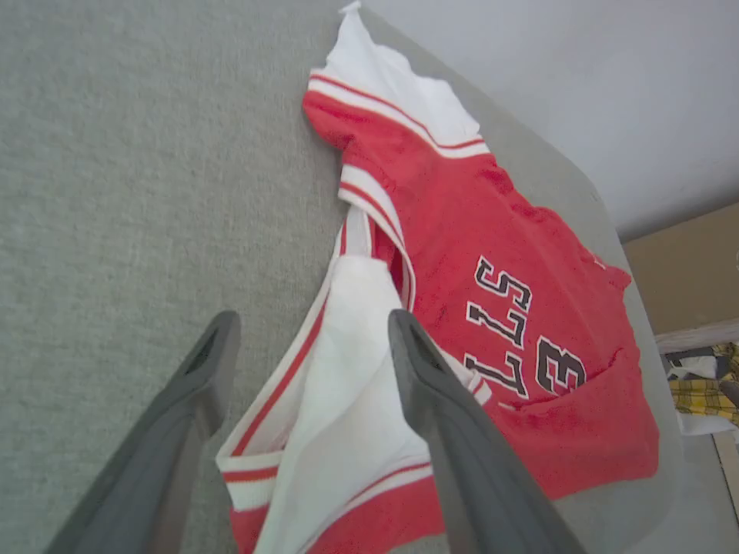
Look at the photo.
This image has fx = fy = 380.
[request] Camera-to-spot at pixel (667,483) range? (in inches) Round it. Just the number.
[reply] 16
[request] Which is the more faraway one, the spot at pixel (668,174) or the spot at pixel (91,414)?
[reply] spot at pixel (668,174)
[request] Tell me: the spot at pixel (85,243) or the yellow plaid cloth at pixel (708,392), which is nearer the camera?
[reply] spot at pixel (85,243)
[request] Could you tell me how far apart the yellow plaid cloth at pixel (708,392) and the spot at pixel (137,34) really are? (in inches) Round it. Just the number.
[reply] 59
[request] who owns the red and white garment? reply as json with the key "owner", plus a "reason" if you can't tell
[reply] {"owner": null, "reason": "a photo can't show who owns it"}
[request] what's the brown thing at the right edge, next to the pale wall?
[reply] it looks like a cardboard box.
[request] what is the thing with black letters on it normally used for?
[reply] wearing as clothing
